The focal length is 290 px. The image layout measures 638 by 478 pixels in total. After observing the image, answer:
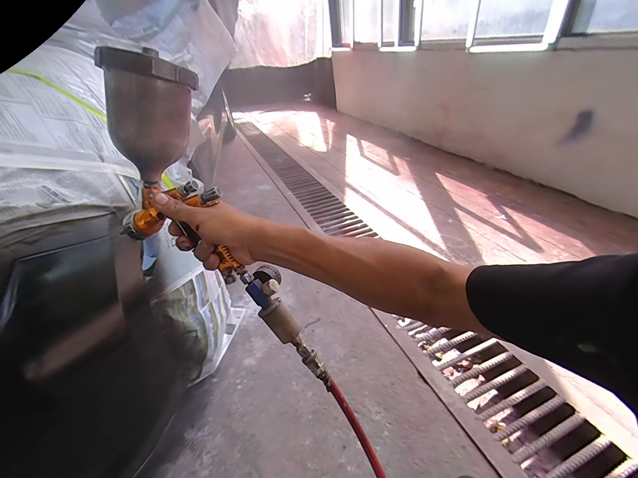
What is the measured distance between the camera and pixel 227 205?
1.230 feet

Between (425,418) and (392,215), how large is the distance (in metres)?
0.993

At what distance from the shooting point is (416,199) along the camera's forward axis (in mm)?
1634

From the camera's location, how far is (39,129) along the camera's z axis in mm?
445

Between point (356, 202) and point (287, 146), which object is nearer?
point (356, 202)

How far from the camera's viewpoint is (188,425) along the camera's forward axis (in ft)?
2.551

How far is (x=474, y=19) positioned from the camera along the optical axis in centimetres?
215.0

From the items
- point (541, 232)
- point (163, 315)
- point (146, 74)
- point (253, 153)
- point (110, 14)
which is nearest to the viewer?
point (146, 74)

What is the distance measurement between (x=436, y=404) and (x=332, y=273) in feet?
2.012

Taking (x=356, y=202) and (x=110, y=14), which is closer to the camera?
(x=110, y=14)

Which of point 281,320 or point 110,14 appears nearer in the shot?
point 281,320

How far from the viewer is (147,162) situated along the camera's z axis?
36.2cm

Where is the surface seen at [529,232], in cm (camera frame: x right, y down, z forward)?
(98.6, -3.2, 134.1)

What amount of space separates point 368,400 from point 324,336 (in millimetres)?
228

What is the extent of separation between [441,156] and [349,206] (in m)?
1.071

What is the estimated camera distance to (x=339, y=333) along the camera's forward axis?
0.934 m

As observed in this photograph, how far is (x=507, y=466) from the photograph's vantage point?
2.031ft

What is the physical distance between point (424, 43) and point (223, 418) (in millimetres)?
2852

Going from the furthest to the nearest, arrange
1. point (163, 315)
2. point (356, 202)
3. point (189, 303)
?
1. point (356, 202)
2. point (189, 303)
3. point (163, 315)

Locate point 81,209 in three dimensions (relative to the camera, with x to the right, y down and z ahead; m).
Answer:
(-0.366, -0.045, 0.439)

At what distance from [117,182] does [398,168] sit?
1888mm

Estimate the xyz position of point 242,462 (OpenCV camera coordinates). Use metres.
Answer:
(-0.184, 0.537, 0.688)

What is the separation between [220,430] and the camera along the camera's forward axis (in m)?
0.751
